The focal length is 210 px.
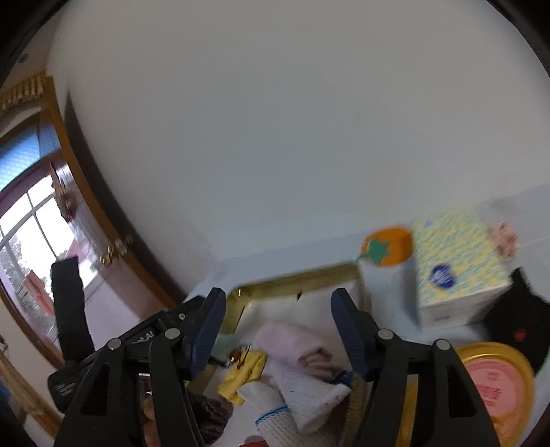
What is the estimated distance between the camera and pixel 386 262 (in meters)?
0.245

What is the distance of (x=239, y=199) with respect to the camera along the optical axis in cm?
38.3

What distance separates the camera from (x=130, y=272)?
1.969 feet

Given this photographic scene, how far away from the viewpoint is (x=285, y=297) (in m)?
0.279

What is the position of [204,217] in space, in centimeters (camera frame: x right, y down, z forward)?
(-15.8, -4.2, 45.0)

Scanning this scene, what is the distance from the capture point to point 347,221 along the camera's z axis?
0.329 m

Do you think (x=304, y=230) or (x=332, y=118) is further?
(x=304, y=230)

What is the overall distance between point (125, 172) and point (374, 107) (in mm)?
605

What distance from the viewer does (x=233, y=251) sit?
0.487 m

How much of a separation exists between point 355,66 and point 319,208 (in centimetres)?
22.4

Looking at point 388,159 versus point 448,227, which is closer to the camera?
point 448,227

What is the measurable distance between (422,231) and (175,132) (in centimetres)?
41.9

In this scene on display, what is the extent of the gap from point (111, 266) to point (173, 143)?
0.569m

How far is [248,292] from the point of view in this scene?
0.981 ft

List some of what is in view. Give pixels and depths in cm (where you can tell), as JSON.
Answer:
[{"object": "rolled pale-pink sock", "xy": [292, 344]}, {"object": "yellow-patterned tissue box", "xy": [454, 268], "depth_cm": 12.5}]

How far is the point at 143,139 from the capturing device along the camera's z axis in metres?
0.370

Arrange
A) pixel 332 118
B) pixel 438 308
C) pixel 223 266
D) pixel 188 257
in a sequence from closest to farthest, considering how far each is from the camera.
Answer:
pixel 438 308 → pixel 332 118 → pixel 223 266 → pixel 188 257

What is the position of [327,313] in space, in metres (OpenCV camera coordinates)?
(0.058, 0.086, 0.222)
